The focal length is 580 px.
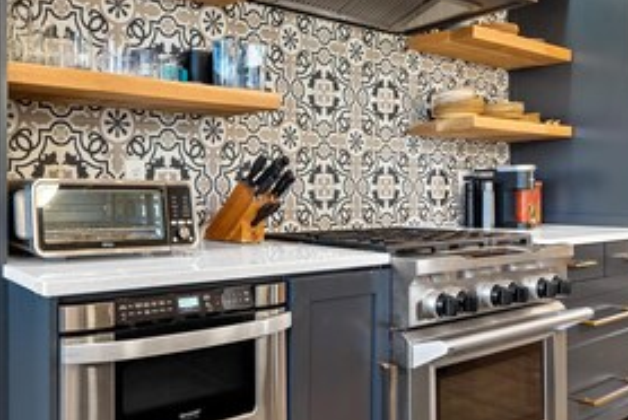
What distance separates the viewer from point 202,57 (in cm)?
204

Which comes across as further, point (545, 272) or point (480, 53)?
point (480, 53)

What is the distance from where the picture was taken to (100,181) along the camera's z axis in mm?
1489

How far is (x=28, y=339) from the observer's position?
1.23 metres

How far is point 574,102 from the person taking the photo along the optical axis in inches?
147

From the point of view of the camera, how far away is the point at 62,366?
46.0 inches

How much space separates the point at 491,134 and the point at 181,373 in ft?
7.77

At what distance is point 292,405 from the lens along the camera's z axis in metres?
1.64

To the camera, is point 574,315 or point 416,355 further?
point 574,315

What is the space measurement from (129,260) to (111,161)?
1.92 ft

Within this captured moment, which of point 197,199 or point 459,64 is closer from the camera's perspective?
point 197,199

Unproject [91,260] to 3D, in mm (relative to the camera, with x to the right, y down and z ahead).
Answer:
(-590, 137, 1454)

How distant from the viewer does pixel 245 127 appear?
238cm

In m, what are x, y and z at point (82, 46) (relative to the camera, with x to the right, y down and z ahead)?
(-0.76, -0.54, 1.77)

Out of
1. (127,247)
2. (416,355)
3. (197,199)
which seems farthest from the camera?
(197,199)

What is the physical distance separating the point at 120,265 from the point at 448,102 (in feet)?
7.15

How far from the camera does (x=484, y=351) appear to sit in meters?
2.09

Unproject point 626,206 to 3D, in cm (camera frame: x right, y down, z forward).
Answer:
(150, -3, 356)

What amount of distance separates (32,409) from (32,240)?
16.1 inches

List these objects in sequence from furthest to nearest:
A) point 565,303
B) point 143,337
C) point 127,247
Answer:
1. point 565,303
2. point 127,247
3. point 143,337

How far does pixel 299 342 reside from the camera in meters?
1.65

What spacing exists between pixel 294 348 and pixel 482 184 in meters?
2.03

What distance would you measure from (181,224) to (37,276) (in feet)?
1.85
